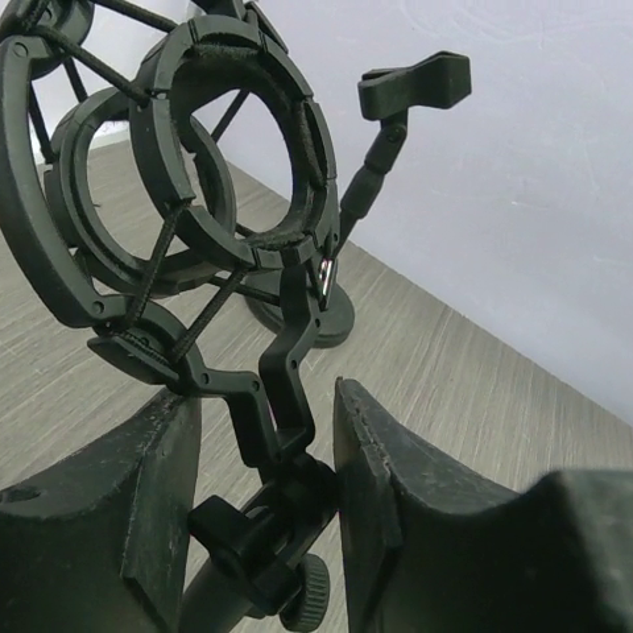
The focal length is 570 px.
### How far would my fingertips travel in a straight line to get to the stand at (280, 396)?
0.9 centimeters

